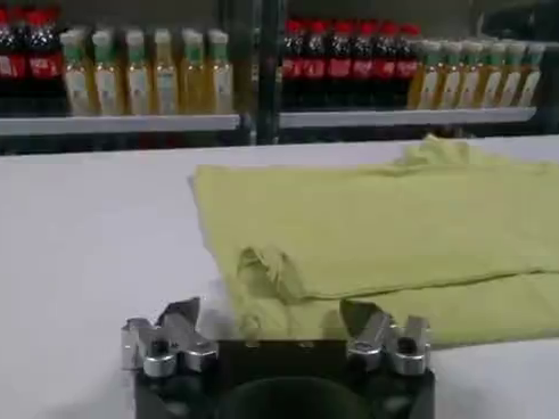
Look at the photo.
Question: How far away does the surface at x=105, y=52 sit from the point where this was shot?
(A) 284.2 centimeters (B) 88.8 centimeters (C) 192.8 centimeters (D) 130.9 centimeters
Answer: B

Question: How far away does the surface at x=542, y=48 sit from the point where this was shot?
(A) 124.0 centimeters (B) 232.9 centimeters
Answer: A

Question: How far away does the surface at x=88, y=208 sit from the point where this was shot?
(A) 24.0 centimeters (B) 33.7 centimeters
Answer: B

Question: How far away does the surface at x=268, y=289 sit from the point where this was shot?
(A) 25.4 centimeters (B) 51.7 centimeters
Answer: A

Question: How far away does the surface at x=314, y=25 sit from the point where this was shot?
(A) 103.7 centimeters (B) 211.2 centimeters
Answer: A

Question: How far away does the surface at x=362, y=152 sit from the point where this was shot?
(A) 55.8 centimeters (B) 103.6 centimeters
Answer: A

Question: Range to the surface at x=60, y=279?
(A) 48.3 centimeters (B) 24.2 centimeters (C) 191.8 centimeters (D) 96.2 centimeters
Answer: B

